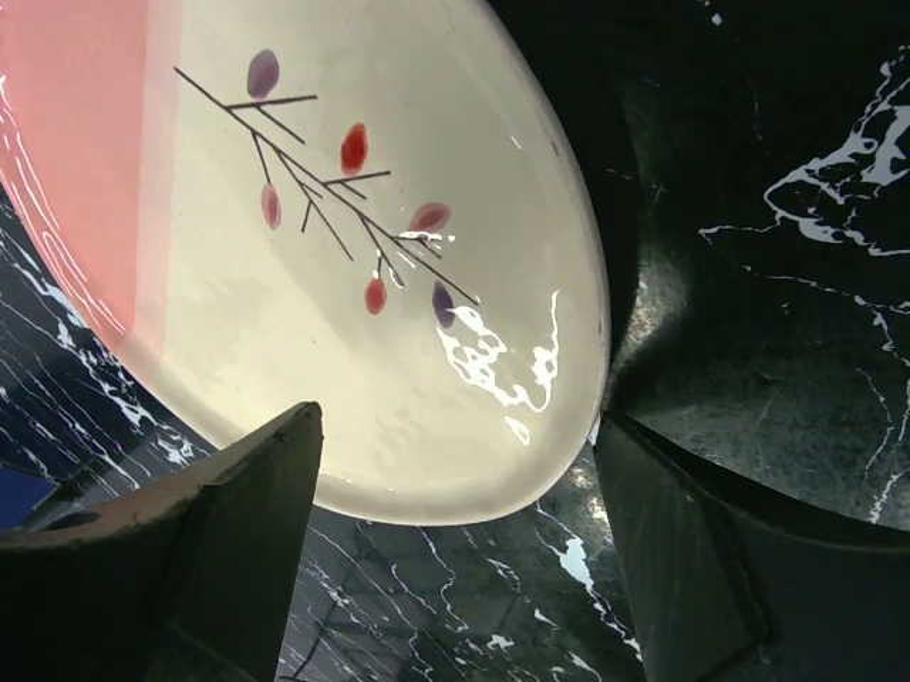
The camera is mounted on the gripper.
> The plate at pixel (292, 202): how far in front of the fingers, along the direction the hand points?
4.0 cm
> quick check: the plate at pixel (292, 202) left or right of the tool tip
Left
